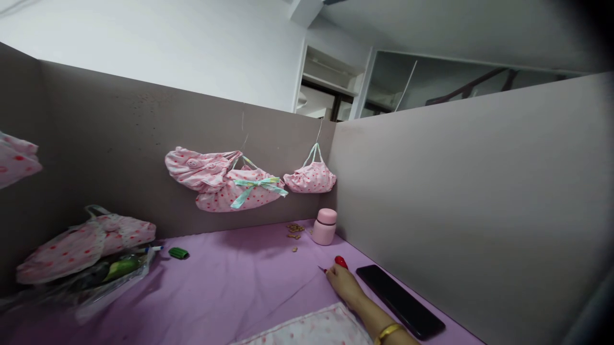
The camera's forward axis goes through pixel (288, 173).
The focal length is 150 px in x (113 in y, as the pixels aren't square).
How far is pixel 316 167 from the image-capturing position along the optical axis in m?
0.558

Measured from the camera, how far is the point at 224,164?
0.436m

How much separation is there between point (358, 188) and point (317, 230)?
26.7 cm

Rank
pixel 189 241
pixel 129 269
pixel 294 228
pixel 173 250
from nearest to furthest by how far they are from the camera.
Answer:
pixel 129 269
pixel 173 250
pixel 189 241
pixel 294 228

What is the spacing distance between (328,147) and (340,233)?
0.489m

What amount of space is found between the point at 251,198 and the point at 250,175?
0.299ft

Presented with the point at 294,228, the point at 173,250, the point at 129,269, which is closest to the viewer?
the point at 129,269

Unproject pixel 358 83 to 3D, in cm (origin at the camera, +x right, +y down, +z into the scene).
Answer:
(125.1, -213.2, 266.0)

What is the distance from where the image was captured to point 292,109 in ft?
7.017

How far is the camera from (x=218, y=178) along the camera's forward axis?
0.388m

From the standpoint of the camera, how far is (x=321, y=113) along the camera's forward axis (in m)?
5.072

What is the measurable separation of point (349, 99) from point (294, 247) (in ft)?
11.041

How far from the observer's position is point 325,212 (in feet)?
1.781

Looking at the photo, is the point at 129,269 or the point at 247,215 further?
the point at 247,215

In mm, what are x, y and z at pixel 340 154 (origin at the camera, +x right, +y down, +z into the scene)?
(208, -97, 606)

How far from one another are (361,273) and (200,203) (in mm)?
529

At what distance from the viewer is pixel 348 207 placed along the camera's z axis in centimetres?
61.2

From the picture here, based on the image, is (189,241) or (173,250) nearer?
(173,250)

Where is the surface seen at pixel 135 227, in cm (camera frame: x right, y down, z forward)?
(-40.8, 19.4, 39.6)

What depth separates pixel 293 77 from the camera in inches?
74.33

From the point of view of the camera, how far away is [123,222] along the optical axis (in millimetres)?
394

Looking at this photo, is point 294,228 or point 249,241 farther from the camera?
point 294,228

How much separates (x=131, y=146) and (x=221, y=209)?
1.104 ft
